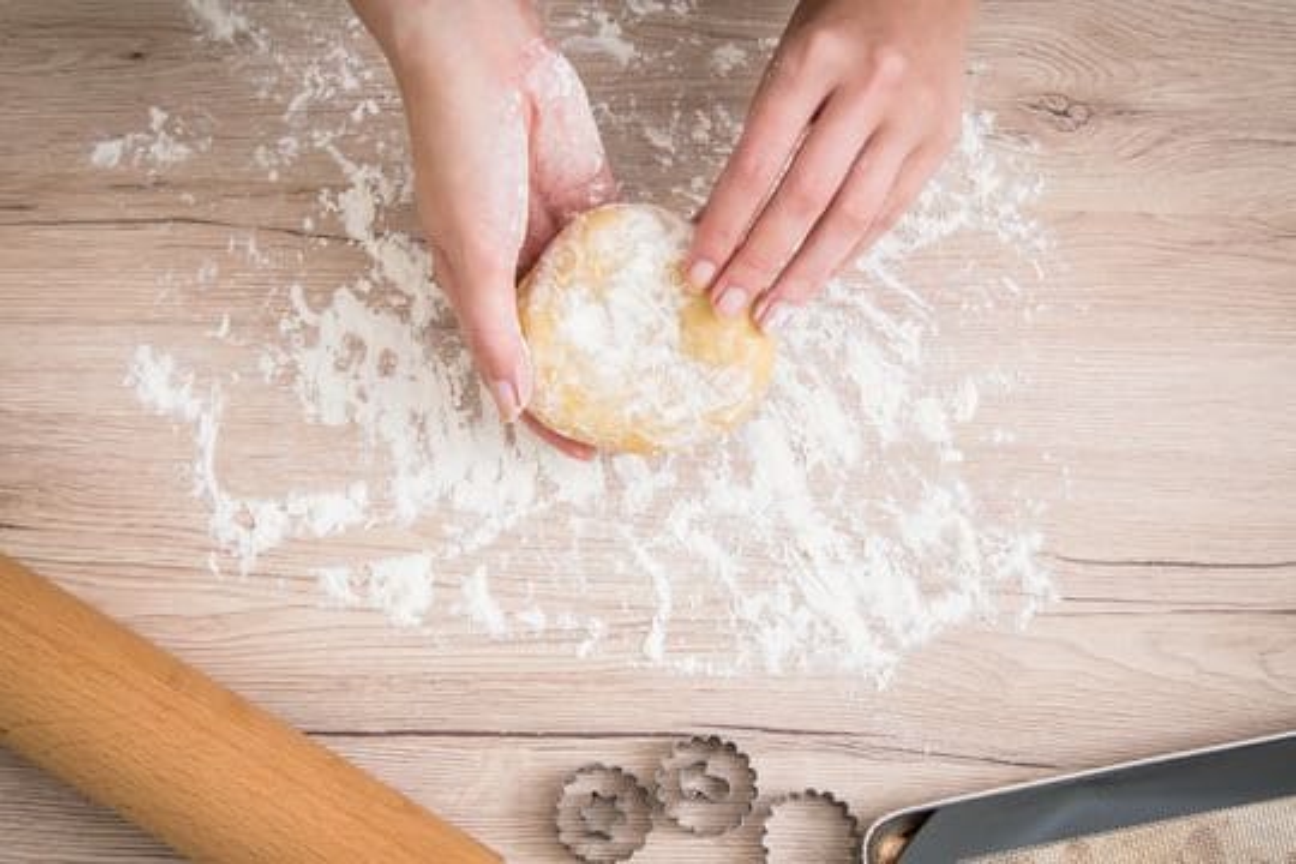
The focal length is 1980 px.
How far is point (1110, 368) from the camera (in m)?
0.770
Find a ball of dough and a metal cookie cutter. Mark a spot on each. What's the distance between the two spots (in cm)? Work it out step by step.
Ball of dough: at (634, 337), depth ≈ 69.8 cm
Metal cookie cutter: at (706, 786), depth ≈ 74.2 cm
Difference across the image ≈ 16.8 cm
Depth difference = 74.2 - 69.8 = 4.4 cm
Straight-line distance = √(difference across the image² + depth difference²) = √(16.8² + 4.4²) = 17.4 cm
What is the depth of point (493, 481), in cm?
75.4
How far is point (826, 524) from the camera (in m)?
0.758
